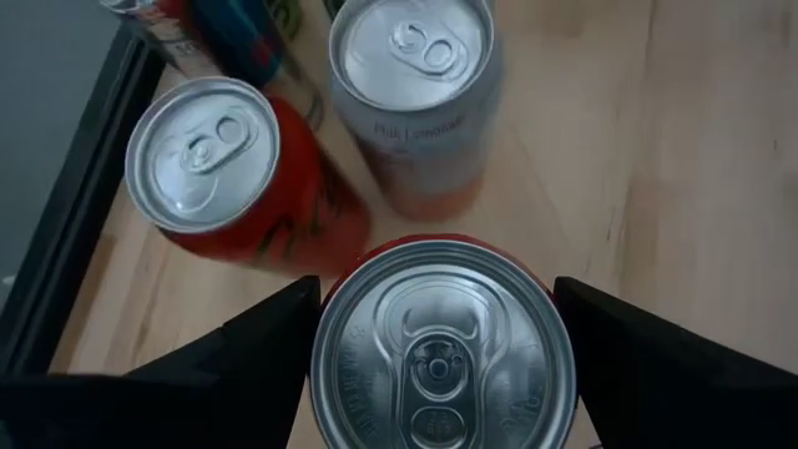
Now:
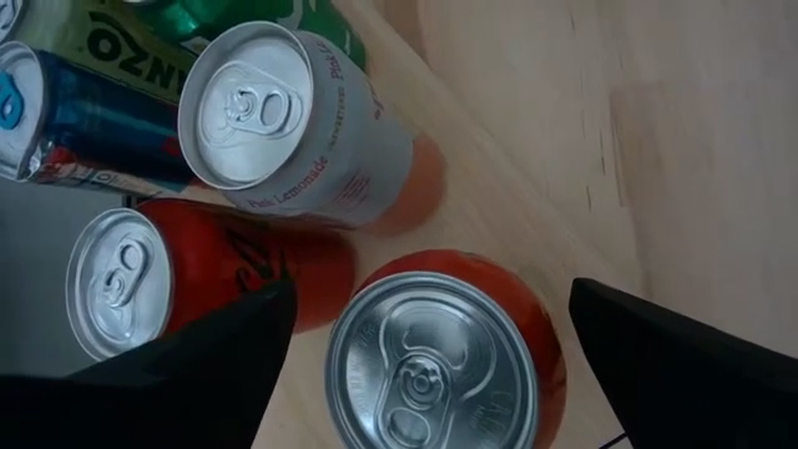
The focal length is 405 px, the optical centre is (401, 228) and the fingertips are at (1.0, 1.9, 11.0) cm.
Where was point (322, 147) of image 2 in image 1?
[471, 105]
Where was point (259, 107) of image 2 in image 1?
[426, 47]
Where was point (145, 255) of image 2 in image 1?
[247, 135]
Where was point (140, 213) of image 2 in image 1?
[260, 95]
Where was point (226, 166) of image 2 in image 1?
[361, 81]
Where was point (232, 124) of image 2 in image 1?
[392, 49]
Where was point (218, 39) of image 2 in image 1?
out of view
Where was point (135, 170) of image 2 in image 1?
[221, 54]
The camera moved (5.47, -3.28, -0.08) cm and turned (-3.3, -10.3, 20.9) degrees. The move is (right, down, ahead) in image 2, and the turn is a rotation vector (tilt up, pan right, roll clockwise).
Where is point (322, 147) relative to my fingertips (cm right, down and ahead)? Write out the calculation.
Match in image 1: (471, 105)
Lens distortion: small
Without the rotation = (471, 105) rotated by (3.3, 10.3, -20.9) degrees = (493, 43)
Shift in x = 493 - 322 = 171 px
Pixels from centre = 493 - 401 = 92 px
Depth = (focal length × move right - pixels from centre × move ahead) / shift = (405 × 5.47 - 92 × (-0.08)) / 171 = (2215.35 - (-7.36)) / 171 = 2222.71 / 171 = 13.0 cm
Right of the camera = (x - centre x) × depth / focal length = (322 - 401) × 13.0 / 405 = -2.5 cm
Down from the camera = (y - centre y) × depth / focal length = (147 - 228) × 13.0 / 405 = -2.6 cm
From the fingertips = (right, down, depth) - fingertips = (-2.5, -2.6, 13.0) - (1.0, 1.9, 11.0) = (-3.5, -4.5, 2.0) cm
Between the fingers? no
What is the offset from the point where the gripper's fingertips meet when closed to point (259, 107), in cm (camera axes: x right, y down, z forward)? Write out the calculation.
Match in image 1: (426, 47)
Lens distortion: small
Without the rotation = (426, 47) rotated by (3.3, 10.3, -20.9) degrees = (426, 6)
Shift in x = 426 - 259 = 167 px
Pixels from centre = 426 - 401 = 25 px
Depth = (focal length × move right - pixels from centre × move ahead) / shift = (405 × 5.47 - 25 × (-0.08)) / 167 = (2215.35 - (-2)) / 167 = 2217.35 / 167 = 13.3 cm
Right of the camera = (x - centre x) × depth / focal length = (259 - 401) × 13.3 / 405 = -4.7 cm
Down from the camera = (y - centre y) × depth / focal length = (107 - 228) × 13.3 / 405 = -4.0 cm
From the fingertips = (right, down, depth) - fingertips = (-4.7, -4.0, 13.3) - (1.0, 1.9, 11.0) = (-5.7, -5.9, 2.3) cm
Between the fingers? no
